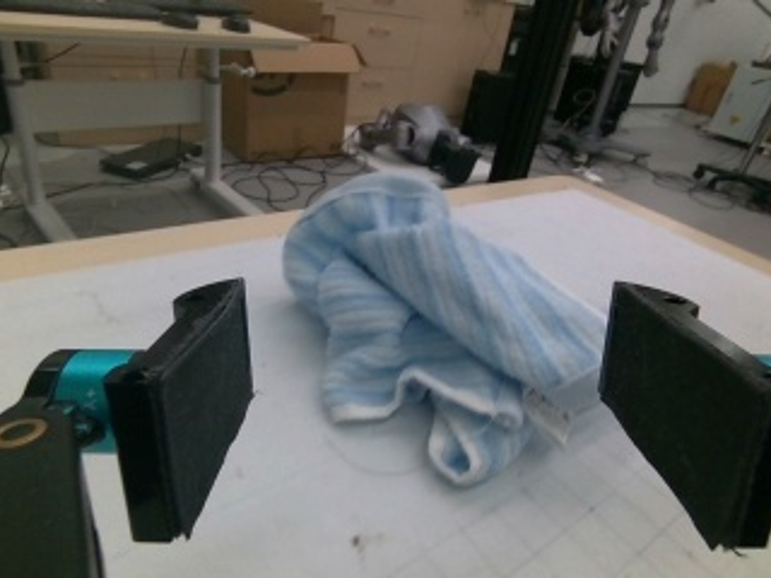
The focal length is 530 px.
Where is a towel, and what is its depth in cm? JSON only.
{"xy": [432, 304], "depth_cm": 25.4}
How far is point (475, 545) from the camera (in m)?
0.209
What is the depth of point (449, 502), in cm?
22.5
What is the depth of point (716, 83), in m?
4.177
